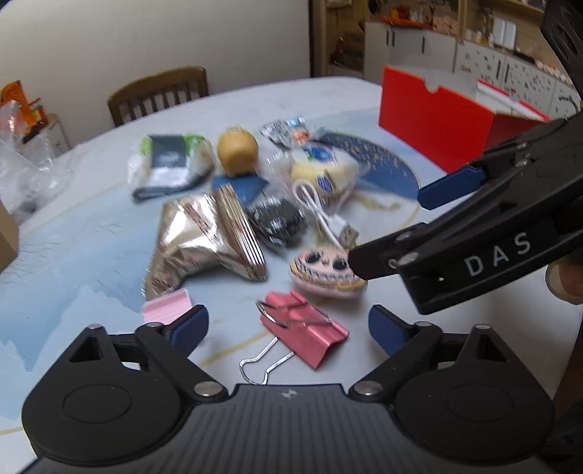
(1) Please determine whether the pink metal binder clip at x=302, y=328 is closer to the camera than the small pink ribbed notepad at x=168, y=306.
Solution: yes
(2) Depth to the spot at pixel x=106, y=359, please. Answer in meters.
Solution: 0.065 m
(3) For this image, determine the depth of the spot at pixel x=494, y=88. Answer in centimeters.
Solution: 37.0 cm
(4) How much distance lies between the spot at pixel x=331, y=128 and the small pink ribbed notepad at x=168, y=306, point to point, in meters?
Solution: 0.361 m
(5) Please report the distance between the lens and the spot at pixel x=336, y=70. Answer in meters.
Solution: 2.640 m
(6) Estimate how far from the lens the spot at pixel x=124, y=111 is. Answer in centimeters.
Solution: 93.2 cm
